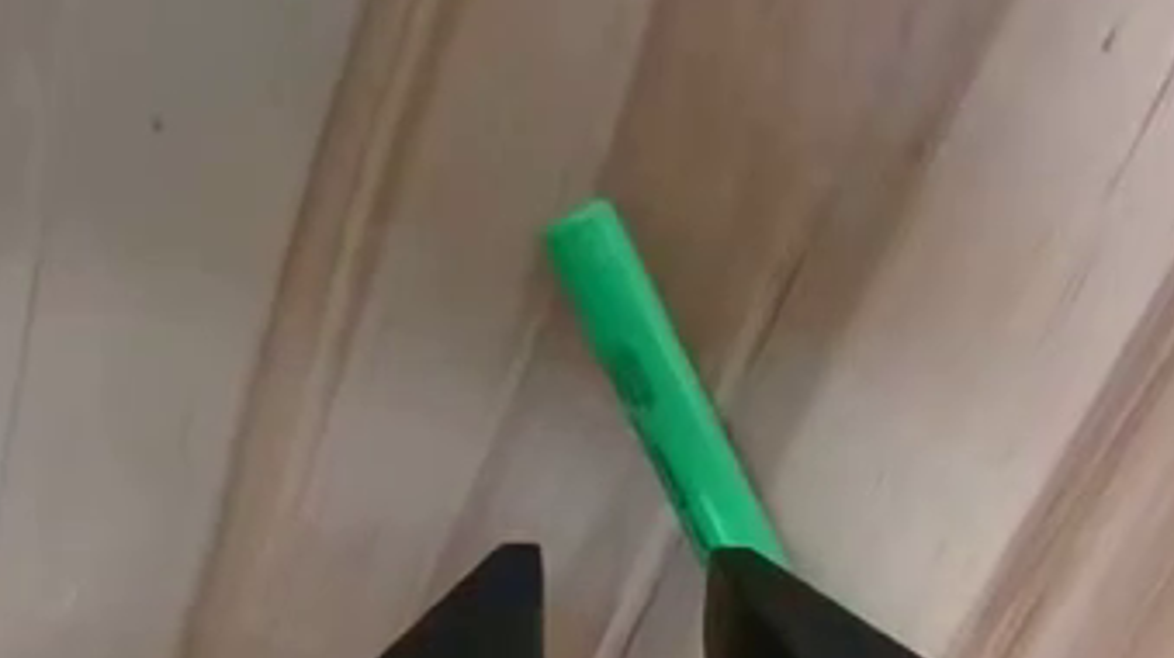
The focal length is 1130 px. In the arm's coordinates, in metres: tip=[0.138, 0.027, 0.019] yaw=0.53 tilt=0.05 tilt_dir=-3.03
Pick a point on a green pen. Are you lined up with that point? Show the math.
Green pen: at (659, 382)
Where the gripper would land: (633, 462)
Offset right in the picture ≈ 0.003 m
Offset up in the picture ≈ 0.012 m
Picture right, in the arm's axes = (cos(yaw), sin(yaw)) = (cos(0.53), sin(0.53)) = (0.863, 0.506)
Picture up, in the arm's axes = (-sin(yaw), cos(yaw)) = (-0.506, 0.863)
Move = offset right · picture right + offset up · picture up = 0.003 · (0.863, 0.506) + 0.012 · (-0.506, 0.863) = (-0.003, 0.012) m
Target = tip + move = (0.138, 0.027) + (-0.003, 0.012) = (0.135, 0.039) m
Distance to move = √((-0.003)² + 0.012²) = 0.012 m
Lined up (within 0.02 m)? 0.012 < 0.02, so yes
